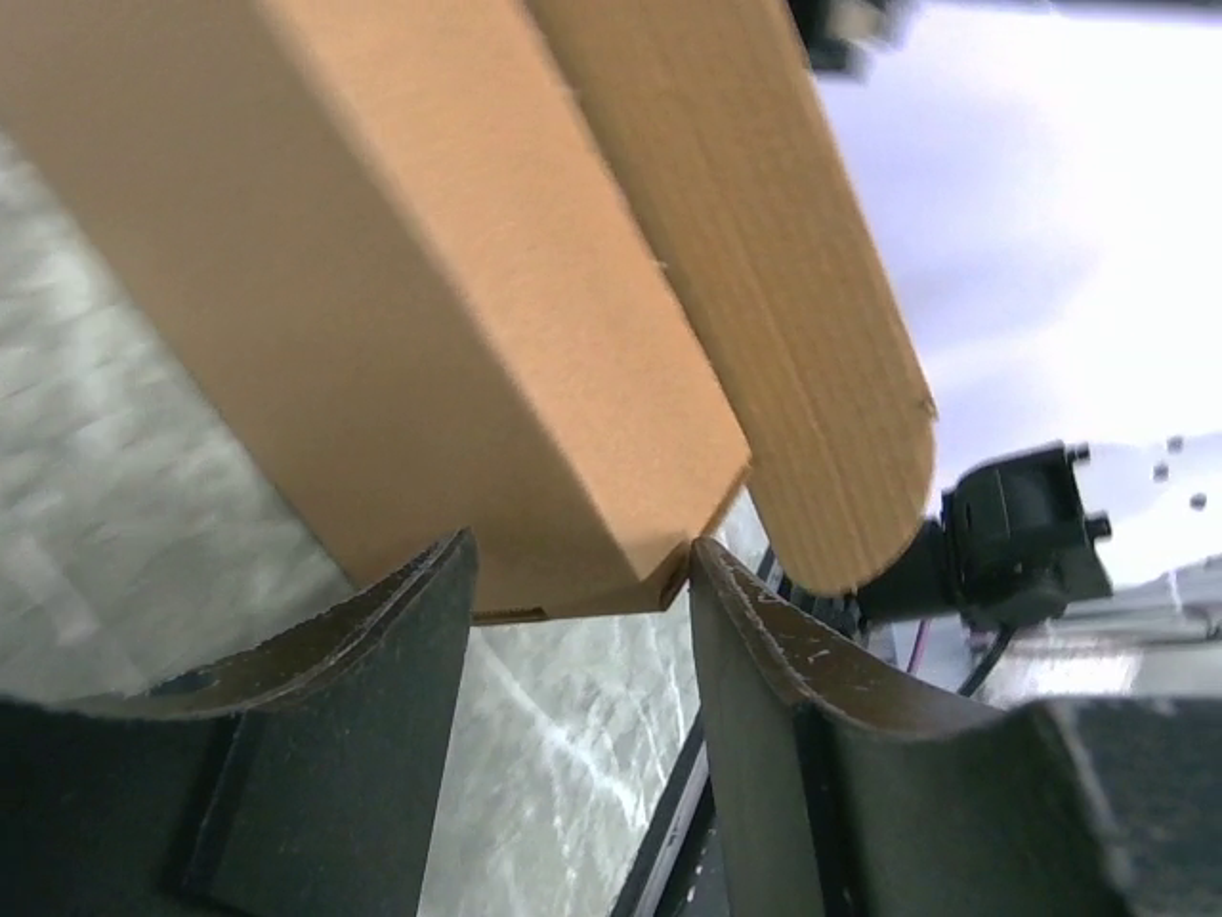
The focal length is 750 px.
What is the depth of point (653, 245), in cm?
16.3
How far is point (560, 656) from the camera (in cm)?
25.2
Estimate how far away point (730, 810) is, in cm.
9.9
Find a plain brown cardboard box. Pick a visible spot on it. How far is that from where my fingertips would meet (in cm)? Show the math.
Where the fingertips would meet: at (578, 552), depth ≈ 14.9 cm
Plain brown cardboard box: at (358, 205), depth ≈ 12.2 cm
Ahead = object depth - fingertip depth = 12.2 - 14.9 = -2.7 cm
Right of the fingertips ≈ -3.5 cm
Down from the fingertips ≈ -6.0 cm
Distance = sqrt(ahead^2 + right^2 + down^2) = sqrt((-2.7)^2 + (-3.5)^2 + (-6.0)^2) = 7.5 cm
